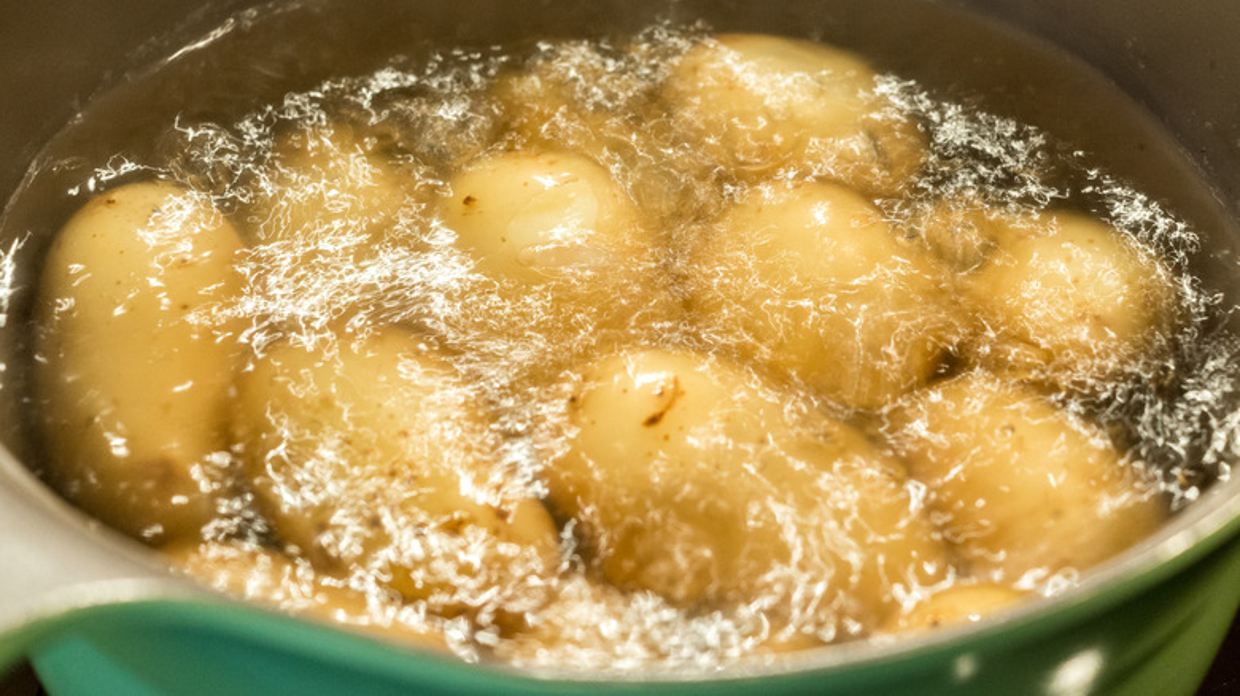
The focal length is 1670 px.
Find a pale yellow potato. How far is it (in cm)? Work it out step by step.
Location: (733, 496)
Opposite edges: (571, 426), (940, 576)
Apparent size = √((940 − 571)² + (576 − 426)²) = 398 px
True size ≈ 7.8 cm
Distance = focal length × true size ÷ apparent size = 1670 × 7.8 ÷ 398 = 32.7 cm
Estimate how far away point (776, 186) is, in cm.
39.4
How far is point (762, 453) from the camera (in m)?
0.333
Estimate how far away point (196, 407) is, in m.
0.346
